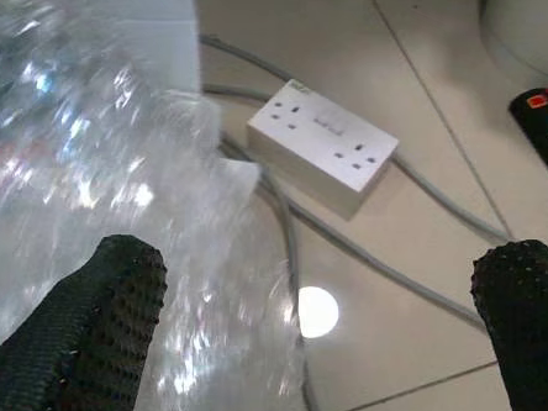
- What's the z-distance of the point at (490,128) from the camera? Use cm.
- Looks like 57.4 centimetres.
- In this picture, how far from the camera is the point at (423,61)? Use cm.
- It's roughly 62.7 centimetres from the lens.
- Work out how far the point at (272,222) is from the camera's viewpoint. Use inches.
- That's 19.9 inches.
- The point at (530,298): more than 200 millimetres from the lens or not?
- No.
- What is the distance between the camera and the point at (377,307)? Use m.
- The point at (377,307) sits about 0.460 metres away.
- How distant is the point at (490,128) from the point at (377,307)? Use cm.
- Estimated: 26.7 centimetres.
